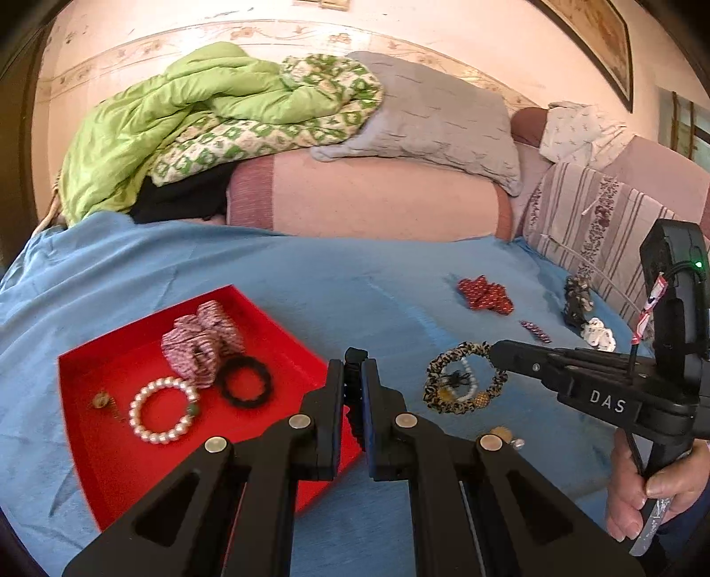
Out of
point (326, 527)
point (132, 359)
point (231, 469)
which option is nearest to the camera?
point (231, 469)

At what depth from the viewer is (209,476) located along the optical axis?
0.052m

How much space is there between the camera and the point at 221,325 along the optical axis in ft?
0.821

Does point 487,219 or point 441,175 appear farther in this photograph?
point 487,219

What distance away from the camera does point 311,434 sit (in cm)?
7.6

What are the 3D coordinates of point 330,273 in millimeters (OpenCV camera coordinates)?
(-37, -37, 431)

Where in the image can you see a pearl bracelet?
(162, 415)

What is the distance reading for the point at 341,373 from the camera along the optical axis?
0.109 m

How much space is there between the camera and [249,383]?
0.233 meters

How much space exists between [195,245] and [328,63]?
500 mm

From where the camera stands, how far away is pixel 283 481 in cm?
5.5

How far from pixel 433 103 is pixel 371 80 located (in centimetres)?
21.1

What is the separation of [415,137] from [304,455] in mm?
673

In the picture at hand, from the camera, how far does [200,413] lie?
0.629ft

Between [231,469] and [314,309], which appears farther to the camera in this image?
[314,309]

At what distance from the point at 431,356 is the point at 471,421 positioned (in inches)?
3.79

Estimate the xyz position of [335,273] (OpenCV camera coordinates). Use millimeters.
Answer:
(-28, -37, 433)

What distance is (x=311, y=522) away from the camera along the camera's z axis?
0.462ft
